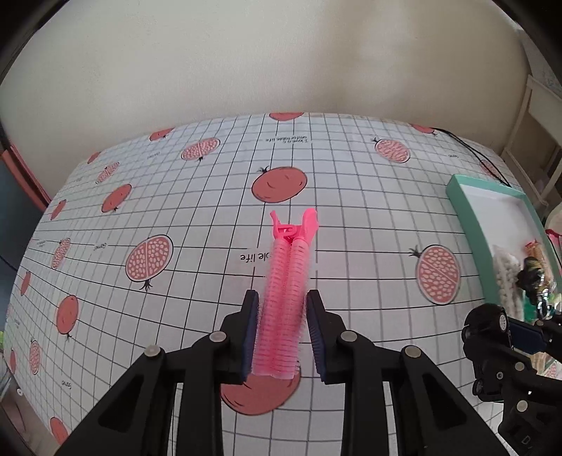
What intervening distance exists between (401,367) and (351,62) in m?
0.490

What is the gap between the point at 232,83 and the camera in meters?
0.369

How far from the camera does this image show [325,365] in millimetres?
68

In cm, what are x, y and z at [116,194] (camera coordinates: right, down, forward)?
(-29.5, -8.6, 30.0)

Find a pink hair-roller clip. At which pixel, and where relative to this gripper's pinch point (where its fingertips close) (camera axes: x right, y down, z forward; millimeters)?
(284, 281), offset (3, -12, -3)

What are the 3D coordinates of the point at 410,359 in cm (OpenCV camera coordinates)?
(4.6, 4.2, 5.9)

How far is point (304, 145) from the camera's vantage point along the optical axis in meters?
0.307

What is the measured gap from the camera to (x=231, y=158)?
30.4cm

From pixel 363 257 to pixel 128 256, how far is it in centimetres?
27.3

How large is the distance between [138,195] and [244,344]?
1.049 feet

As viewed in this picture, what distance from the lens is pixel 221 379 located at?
0.214ft

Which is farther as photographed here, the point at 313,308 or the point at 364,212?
the point at 364,212

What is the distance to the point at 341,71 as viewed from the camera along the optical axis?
329mm

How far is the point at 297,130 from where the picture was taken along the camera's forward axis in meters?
0.335

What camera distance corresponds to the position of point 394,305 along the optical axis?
170 mm

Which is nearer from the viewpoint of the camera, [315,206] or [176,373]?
[176,373]

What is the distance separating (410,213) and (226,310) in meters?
0.228

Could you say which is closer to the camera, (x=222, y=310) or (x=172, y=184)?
(x=222, y=310)
